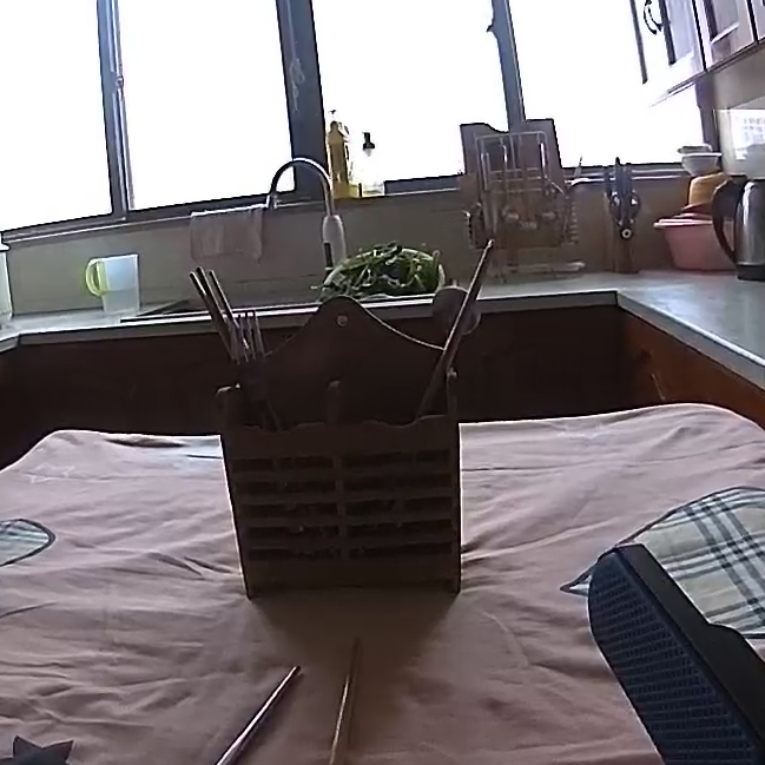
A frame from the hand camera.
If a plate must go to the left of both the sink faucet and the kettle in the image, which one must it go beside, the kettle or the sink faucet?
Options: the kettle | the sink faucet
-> the sink faucet
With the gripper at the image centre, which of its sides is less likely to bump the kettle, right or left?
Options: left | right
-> left
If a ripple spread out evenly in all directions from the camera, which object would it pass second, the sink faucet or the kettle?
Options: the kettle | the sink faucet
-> the sink faucet
